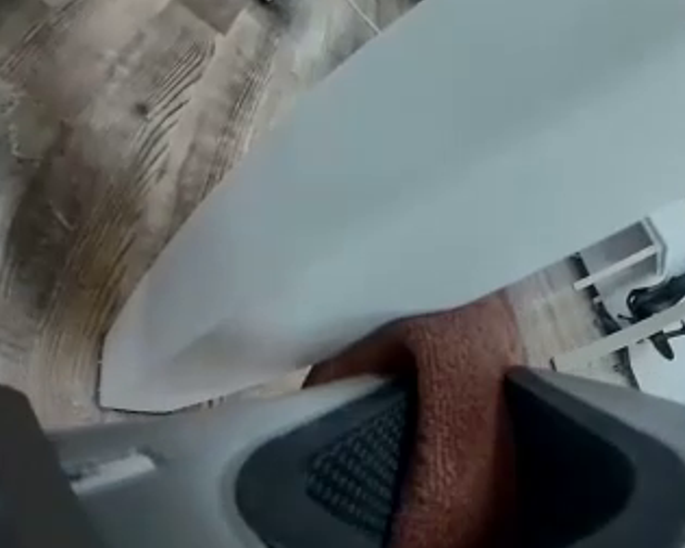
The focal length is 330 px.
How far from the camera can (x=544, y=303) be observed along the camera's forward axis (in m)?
1.197

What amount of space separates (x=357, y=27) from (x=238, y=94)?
71.2 centimetres

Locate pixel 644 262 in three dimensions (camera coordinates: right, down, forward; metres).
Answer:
(2.622, 0.016, 2.098)

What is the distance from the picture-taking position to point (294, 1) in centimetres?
68.2

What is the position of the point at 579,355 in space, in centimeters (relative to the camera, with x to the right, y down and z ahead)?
(71.7, 29.8, 86.2)

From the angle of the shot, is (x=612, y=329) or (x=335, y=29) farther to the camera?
(x=612, y=329)

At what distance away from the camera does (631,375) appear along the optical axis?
7.041 feet

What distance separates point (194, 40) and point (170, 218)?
0.300m

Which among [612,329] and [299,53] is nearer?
[299,53]

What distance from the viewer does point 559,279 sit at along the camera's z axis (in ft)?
5.439

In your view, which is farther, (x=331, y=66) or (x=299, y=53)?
(x=331, y=66)

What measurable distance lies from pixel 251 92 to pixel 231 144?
0.403 ft

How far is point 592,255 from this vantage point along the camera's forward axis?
2.589m

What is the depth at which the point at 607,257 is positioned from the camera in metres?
2.459

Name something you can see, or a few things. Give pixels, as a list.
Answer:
- white table leg (601, 57)
- reddish-brown cloth (446, 381)

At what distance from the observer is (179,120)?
0.386 m

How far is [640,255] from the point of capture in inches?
62.14

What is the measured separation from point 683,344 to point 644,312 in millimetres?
700
